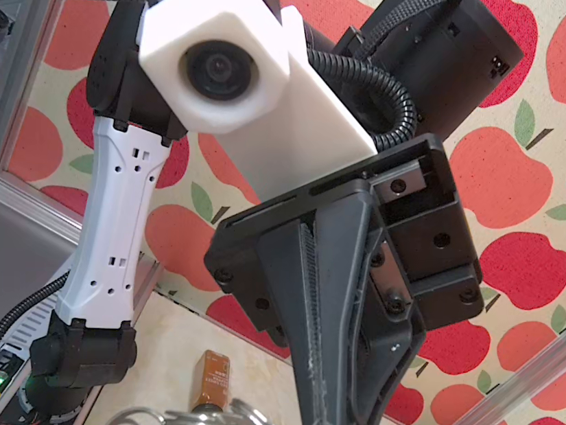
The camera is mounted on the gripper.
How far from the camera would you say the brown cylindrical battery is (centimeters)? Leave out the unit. 66.8
